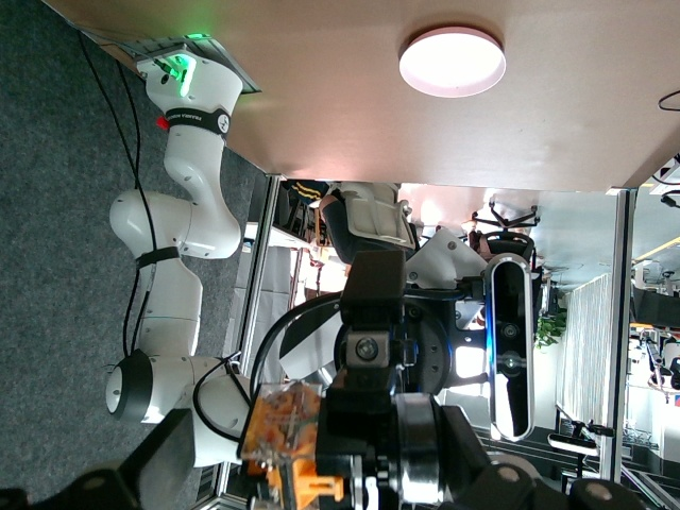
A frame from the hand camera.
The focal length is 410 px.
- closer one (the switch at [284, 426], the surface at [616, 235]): The switch at [284, 426]
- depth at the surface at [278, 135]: 1197 millimeters
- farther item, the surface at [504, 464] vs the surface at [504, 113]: The surface at [504, 113]
